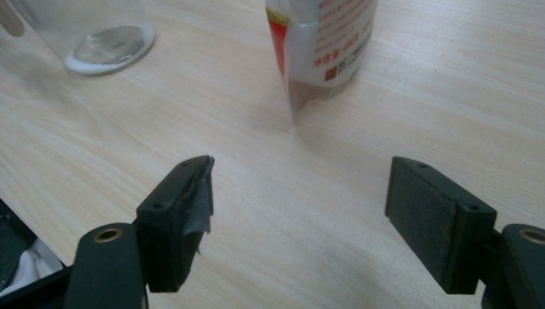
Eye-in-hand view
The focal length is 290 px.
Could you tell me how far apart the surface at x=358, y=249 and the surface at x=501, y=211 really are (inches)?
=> About 2.9 in, straight-line.
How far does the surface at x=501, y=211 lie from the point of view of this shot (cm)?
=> About 13.6 cm.
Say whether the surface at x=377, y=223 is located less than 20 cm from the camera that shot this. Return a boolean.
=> True
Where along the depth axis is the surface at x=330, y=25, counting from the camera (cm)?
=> That's 13.3 cm.
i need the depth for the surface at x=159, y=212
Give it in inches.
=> Roughly 2.5 in from the viewpoint.
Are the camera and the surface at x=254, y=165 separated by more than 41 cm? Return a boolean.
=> False
